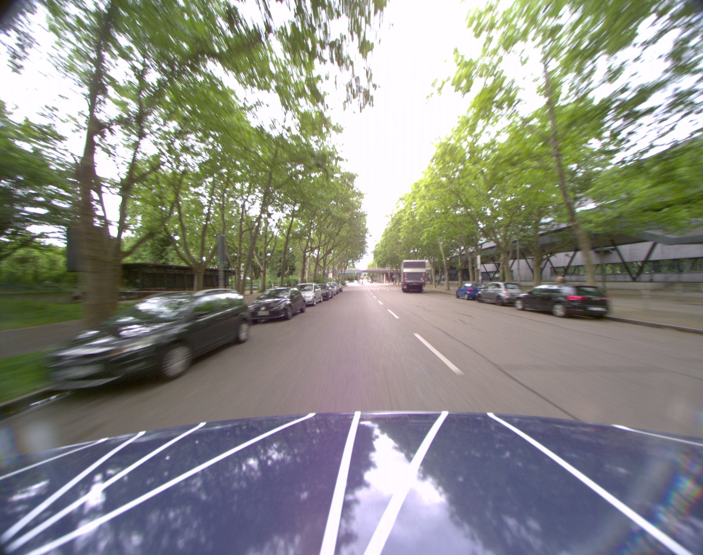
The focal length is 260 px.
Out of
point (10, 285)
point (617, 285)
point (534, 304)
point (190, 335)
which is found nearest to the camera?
point (190, 335)

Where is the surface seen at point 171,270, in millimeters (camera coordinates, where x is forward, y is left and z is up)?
(28124, 19141, 765)

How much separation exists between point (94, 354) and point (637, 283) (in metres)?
35.2

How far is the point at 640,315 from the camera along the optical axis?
10.5m

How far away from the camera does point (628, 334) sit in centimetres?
752

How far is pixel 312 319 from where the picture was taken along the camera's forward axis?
39.4 ft

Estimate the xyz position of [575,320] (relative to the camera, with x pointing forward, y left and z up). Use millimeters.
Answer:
(10316, -9210, -1768)

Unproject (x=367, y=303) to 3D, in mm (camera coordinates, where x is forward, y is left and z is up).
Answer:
(18178, -1133, -1849)

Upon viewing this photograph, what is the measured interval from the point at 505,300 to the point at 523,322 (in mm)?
6232

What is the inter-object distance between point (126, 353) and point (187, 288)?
33.2 meters

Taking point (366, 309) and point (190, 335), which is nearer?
point (190, 335)

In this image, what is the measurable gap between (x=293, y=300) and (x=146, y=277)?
23.1 meters

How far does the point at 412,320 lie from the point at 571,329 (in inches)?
205

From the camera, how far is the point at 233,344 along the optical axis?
6.76m

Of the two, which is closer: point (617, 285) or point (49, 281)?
point (49, 281)

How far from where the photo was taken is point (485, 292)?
1693 cm

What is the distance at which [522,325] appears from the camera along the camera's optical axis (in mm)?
8951

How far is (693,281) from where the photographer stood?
2449 cm

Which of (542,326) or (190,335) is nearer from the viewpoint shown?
(190,335)

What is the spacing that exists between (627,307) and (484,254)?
1275 inches

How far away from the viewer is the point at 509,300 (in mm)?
14845

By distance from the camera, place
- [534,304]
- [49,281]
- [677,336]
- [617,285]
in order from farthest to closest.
[617,285], [49,281], [534,304], [677,336]

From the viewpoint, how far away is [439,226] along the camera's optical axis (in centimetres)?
2769
